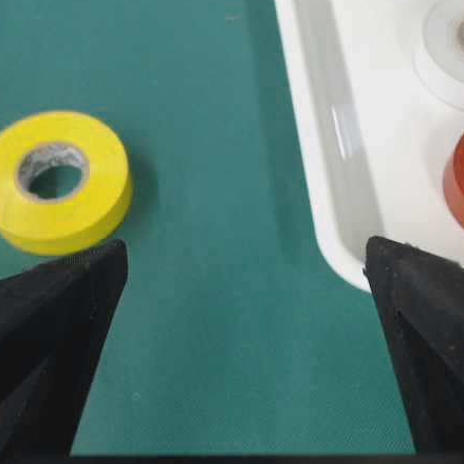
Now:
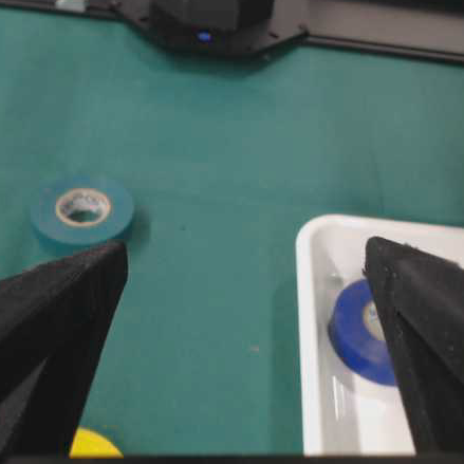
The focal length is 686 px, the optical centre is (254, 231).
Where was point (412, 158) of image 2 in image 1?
out of view
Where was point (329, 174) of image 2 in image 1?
out of view
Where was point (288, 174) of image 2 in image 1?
out of view
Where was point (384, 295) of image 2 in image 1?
on the gripper
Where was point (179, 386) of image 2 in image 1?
[157, 66]
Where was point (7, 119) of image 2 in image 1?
out of view
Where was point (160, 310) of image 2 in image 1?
out of view
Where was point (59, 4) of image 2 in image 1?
out of view
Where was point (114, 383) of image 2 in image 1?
[90, 73]
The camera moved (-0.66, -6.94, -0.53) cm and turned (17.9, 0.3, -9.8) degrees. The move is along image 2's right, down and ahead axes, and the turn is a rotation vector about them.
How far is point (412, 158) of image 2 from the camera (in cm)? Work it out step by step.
In image 1: out of view, so can't triangulate
Estimated depth ≈ 59.0 cm
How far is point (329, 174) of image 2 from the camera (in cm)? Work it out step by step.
In image 1: out of view, so can't triangulate
Estimated depth ≈ 55.9 cm
